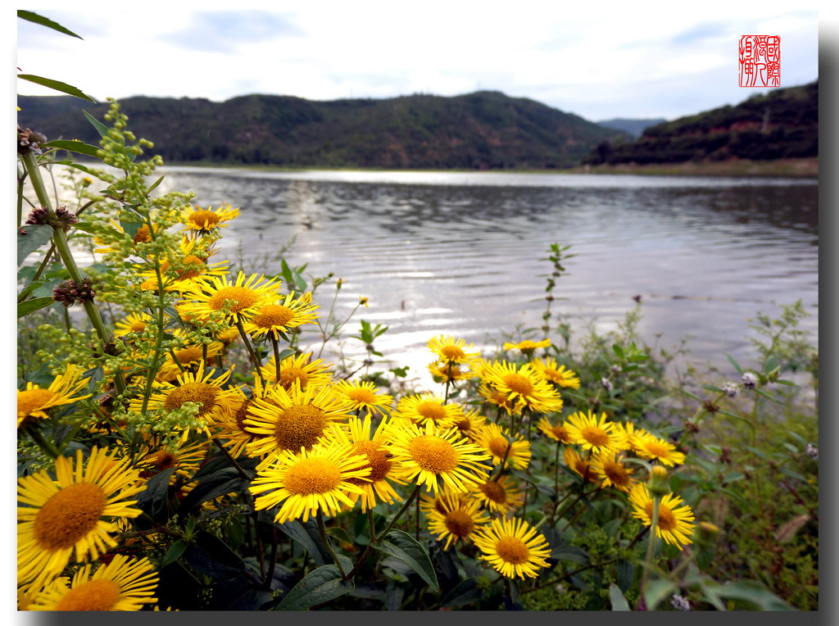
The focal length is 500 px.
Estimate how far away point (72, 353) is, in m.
0.128
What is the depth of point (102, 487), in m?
0.130
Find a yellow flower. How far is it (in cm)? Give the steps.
Pixel: (71, 513)
Edges: (18, 580), (121, 460)
Size in the image = sqrt((121 - 18)^2 + (580 - 460)^2) = 158 px
Actual size ≈ 4.0 cm
Distance from the camera = focal length * actual size / size in the image = 500 * 4.0 / 158 = 12.7 cm
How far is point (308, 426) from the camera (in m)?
0.138
